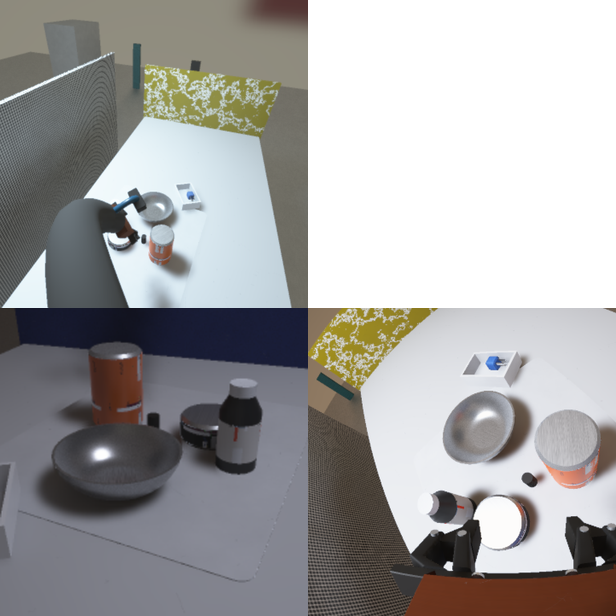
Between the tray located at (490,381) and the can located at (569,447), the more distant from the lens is the tray.
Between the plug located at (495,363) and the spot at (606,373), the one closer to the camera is the spot at (606,373).
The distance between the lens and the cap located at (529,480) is 281 mm.
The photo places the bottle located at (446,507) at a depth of 286 mm.
